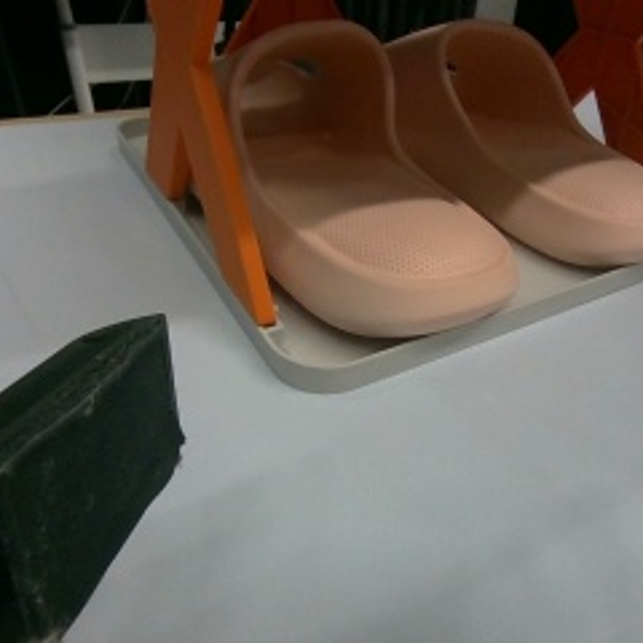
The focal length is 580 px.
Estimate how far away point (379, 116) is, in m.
0.283
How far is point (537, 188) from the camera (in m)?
0.270
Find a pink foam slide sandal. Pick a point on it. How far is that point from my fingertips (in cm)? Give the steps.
Where the fingertips would meet: at (451, 360), depth ≈ 11.4 cm
Pink foam slide sandal: at (494, 135), depth ≈ 31.3 cm
Ahead = object depth - fingertip depth = 31.3 - 11.4 = 19.9 cm
Right of the fingertips ≈ 4.0 cm
Down from the fingertips ≈ -10.8 cm
Distance = √(ahead² + right² + down²) = √(19.9² + 4.0² + (-10.8)²) = 23.0 cm
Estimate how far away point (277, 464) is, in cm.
17.2
